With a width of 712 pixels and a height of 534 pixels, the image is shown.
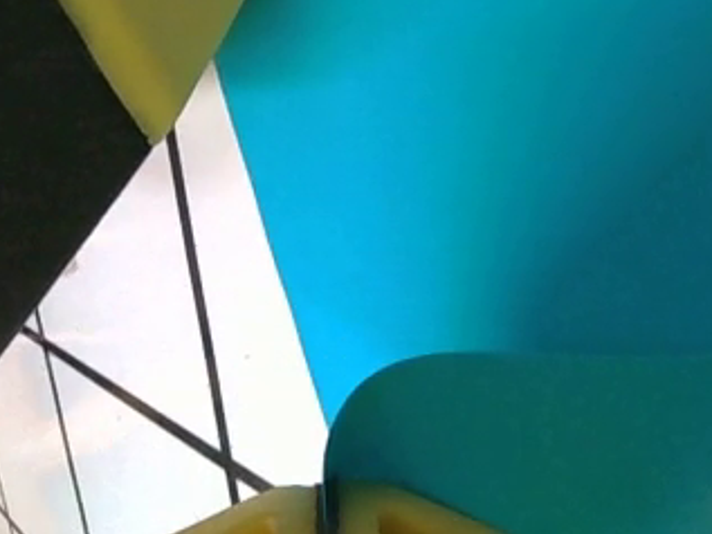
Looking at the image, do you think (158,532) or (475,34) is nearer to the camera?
(475,34)

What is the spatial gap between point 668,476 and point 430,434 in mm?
21

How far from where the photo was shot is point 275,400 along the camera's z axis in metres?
0.15

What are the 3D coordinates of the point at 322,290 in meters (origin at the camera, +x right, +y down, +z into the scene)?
(-0.005, 0.003, 0.127)

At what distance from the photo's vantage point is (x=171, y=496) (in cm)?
20.0

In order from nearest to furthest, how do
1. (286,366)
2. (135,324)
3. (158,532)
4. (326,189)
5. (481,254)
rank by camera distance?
(481,254) < (326,189) < (286,366) < (135,324) < (158,532)

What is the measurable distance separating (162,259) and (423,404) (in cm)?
9.4

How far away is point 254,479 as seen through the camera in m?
0.16

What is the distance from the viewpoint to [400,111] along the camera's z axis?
4.06 inches

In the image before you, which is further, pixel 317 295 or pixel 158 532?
pixel 158 532

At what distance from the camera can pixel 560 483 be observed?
7.8cm

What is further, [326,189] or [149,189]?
[149,189]

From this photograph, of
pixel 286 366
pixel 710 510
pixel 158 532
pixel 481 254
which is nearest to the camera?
pixel 710 510

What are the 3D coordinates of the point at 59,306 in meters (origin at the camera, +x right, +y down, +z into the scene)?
(-0.076, 0.010, 0.226)

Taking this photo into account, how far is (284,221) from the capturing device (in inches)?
5.10

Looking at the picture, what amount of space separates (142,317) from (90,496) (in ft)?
0.30

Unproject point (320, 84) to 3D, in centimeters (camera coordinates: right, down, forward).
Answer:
(-0.5, -2.4, 11.3)

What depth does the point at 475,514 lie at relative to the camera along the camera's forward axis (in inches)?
3.27

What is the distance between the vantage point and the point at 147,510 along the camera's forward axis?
21.5 cm

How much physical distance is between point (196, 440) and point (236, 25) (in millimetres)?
90

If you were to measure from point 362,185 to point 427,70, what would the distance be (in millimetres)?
20

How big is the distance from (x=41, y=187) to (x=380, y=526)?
4.6cm

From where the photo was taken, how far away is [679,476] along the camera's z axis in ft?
0.24
